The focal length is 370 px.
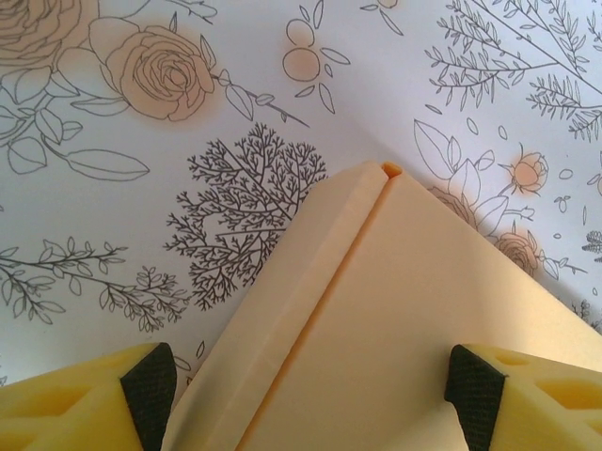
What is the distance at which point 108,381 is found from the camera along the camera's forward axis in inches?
2.77

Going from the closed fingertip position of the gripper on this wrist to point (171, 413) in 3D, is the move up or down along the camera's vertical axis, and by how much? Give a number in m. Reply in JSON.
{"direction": "down", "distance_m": 0.021}

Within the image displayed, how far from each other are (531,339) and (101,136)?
0.458ft

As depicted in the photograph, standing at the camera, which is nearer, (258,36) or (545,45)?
(258,36)

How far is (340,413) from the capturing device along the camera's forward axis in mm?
89

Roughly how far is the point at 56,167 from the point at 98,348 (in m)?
0.051

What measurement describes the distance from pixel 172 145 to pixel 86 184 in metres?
0.026

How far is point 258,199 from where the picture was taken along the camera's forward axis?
0.115m

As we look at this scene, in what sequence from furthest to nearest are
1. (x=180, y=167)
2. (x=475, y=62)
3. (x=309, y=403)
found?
1. (x=475, y=62)
2. (x=180, y=167)
3. (x=309, y=403)

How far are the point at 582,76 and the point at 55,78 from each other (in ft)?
0.665

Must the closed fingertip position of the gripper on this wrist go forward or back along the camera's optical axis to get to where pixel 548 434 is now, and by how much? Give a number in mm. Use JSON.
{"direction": "back", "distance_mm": 37}

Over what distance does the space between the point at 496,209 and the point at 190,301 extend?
121 mm

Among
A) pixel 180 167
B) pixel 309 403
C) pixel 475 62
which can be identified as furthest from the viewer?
pixel 475 62

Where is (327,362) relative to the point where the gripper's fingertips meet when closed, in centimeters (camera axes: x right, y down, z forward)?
(0.4, -0.2, -0.6)

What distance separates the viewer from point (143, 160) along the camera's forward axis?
104mm

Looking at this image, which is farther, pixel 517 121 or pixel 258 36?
pixel 517 121

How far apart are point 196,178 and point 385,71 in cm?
7.6

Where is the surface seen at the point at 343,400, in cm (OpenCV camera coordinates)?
(1.0, 4.3, 8.9)

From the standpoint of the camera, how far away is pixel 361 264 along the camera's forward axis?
92 millimetres

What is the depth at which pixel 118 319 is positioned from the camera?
10.3cm

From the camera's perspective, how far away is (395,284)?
9.5cm

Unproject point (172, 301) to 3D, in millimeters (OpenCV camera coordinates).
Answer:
(-39, 22, 107)

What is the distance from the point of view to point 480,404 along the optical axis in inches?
3.09

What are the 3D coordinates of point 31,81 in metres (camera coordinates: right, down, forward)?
(-0.071, -0.038, 0.095)

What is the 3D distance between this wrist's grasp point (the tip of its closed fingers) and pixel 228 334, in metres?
0.028

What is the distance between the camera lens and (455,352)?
9.0 cm

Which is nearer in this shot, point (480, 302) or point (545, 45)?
point (480, 302)
